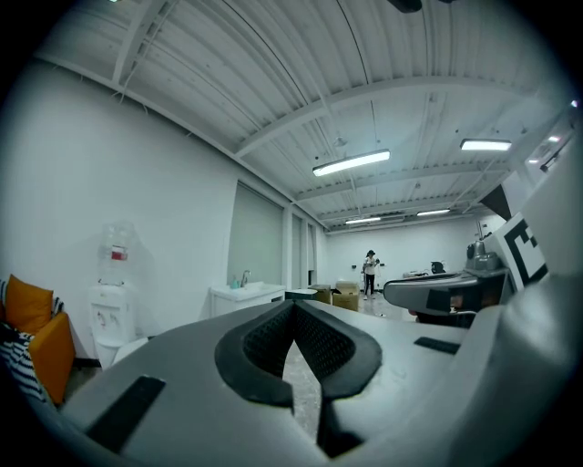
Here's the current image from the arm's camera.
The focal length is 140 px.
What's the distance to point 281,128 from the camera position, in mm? 1410 millimeters
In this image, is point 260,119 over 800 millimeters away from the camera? yes
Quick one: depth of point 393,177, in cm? 230.4 centimeters
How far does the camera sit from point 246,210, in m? 2.309 meters
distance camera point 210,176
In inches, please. 64.8 inches
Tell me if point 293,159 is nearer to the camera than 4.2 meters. yes
